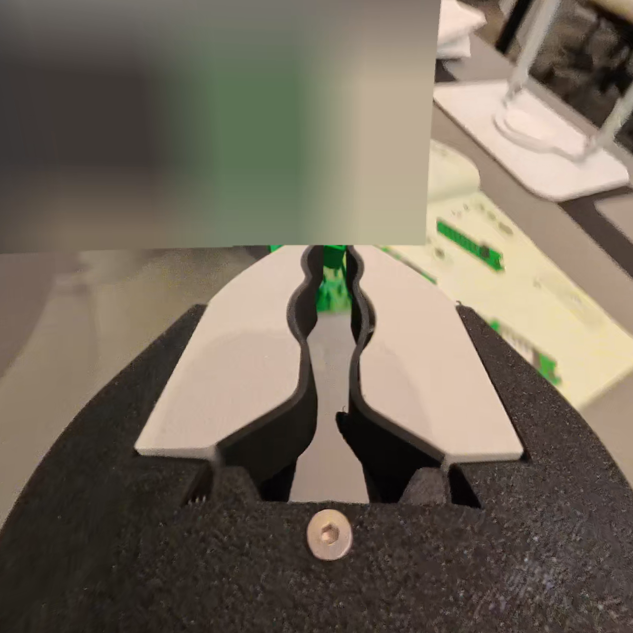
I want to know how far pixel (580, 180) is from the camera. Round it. approximately 40cm
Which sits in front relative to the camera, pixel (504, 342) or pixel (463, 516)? pixel (463, 516)
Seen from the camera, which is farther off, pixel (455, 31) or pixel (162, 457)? pixel (455, 31)
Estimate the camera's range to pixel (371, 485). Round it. approximately 22cm
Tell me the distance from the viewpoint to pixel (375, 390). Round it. approximately 8cm
